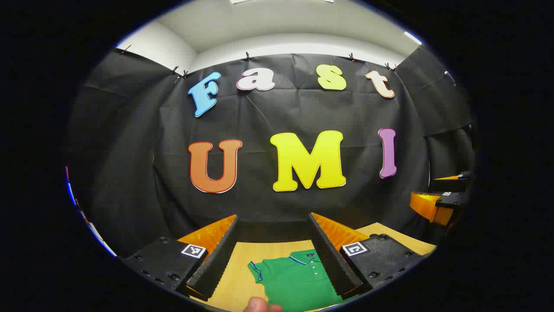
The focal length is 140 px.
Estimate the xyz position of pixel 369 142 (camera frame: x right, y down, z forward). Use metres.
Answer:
(0.536, -0.108, 0.662)

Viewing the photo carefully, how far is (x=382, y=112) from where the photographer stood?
0.691 meters

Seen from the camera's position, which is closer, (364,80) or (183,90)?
(364,80)

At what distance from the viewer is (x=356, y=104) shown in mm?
717

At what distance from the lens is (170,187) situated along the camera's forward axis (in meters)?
0.646

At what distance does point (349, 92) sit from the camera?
2.433 feet

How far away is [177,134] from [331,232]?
101.6 centimetres

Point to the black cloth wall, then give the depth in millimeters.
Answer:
[277, 117], 743 millimeters

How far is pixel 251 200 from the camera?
648mm

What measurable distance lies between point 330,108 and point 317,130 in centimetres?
20.2

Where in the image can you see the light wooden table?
(234, 277)

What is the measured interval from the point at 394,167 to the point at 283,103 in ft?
2.672

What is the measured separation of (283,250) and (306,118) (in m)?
0.800

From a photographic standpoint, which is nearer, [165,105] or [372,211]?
[372,211]

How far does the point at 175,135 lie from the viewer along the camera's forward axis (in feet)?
2.479

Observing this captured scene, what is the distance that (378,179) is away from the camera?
0.626 metres

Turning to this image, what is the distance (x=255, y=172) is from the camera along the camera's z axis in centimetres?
67.5

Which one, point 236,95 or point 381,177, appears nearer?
point 381,177

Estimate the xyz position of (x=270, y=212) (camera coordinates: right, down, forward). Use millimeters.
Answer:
(-29, 300, 637)
